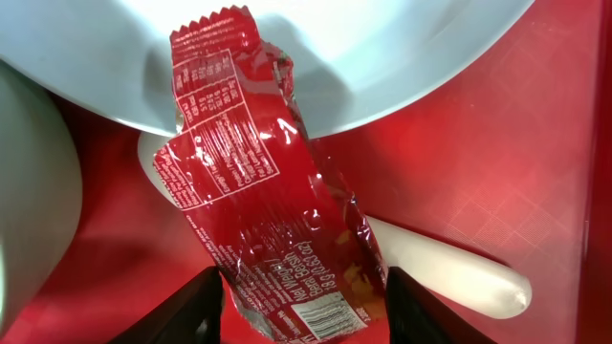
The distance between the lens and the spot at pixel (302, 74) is 10.2 cm.
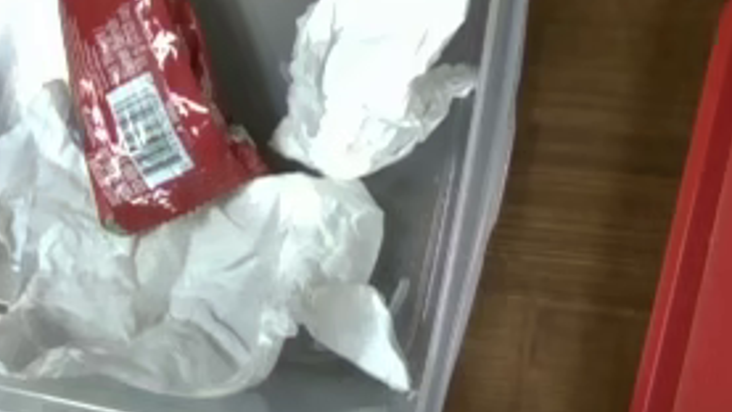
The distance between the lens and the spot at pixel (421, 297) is 28.2 cm.
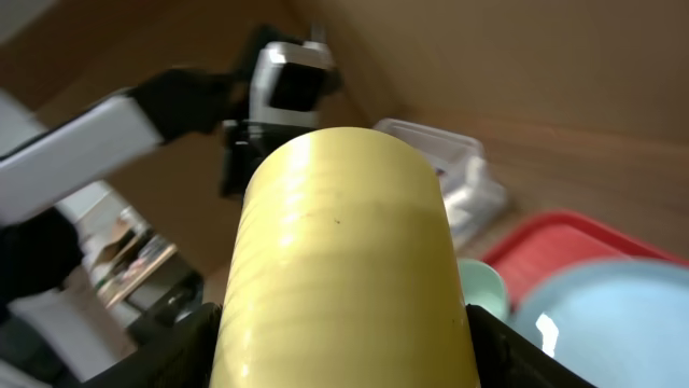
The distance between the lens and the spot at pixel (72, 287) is 38.2 cm.
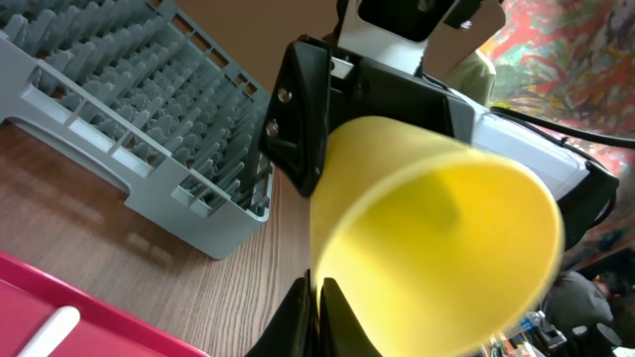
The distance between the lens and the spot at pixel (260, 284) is 53.1 cm.
